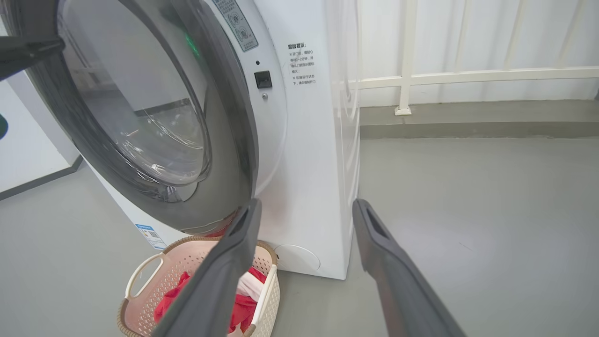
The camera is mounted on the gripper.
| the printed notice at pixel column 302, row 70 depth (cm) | 28.7 |
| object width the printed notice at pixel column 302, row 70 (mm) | 32 |
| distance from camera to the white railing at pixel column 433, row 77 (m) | 1.052 |
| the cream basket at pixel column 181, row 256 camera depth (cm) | 57.8 |
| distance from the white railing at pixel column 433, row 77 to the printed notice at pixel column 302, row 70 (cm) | 105.1 |
